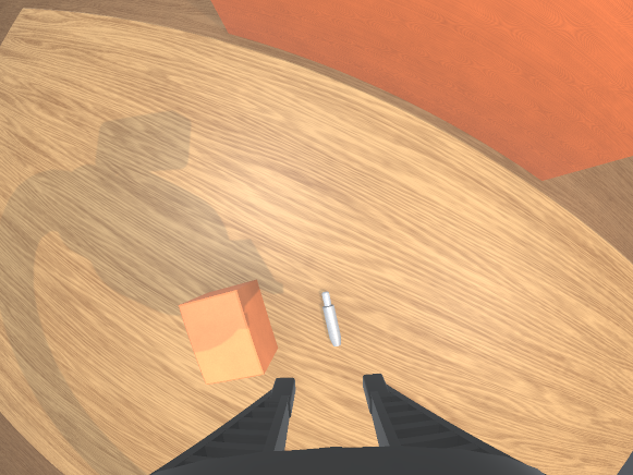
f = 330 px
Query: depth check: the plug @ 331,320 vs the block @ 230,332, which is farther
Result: Probably the plug.
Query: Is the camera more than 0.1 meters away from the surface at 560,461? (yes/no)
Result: yes
